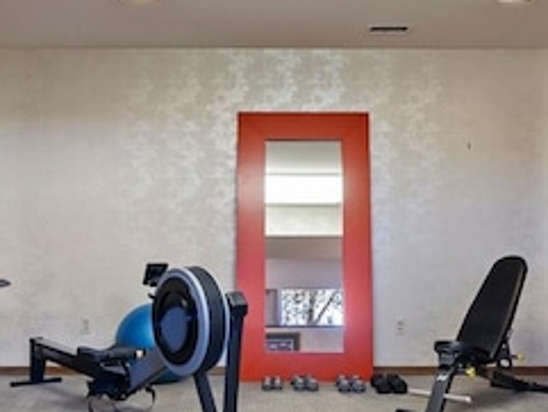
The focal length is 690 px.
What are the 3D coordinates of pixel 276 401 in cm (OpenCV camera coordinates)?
(1, 130, 449)

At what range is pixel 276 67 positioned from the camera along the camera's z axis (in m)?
5.54

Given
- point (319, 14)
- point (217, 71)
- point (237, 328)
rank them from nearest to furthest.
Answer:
1. point (237, 328)
2. point (319, 14)
3. point (217, 71)

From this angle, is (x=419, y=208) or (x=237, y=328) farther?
(x=419, y=208)

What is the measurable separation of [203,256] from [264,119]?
3.84 ft

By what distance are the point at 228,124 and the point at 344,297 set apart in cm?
163

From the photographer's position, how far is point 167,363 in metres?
3.39

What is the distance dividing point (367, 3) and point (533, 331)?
2.85 m

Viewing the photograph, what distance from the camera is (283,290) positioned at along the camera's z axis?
5.34 m

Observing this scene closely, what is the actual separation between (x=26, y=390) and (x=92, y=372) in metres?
0.84

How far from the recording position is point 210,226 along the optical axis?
5.42m

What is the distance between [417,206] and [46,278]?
9.77ft

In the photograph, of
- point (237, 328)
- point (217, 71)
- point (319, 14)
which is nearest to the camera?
point (237, 328)

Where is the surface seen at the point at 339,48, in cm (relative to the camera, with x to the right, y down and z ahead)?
(52, -122, 553)

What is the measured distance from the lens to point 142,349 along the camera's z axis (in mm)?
4470

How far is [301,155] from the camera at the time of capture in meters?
5.47

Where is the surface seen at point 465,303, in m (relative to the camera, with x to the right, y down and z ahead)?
(1.51, 0.78, 5.45)

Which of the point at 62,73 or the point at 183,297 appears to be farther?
the point at 62,73

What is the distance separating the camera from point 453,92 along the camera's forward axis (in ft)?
18.3

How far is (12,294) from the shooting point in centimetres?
532

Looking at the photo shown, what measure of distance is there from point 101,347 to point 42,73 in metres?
2.19

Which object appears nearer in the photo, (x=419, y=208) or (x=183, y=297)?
(x=183, y=297)

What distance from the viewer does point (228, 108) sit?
217 inches
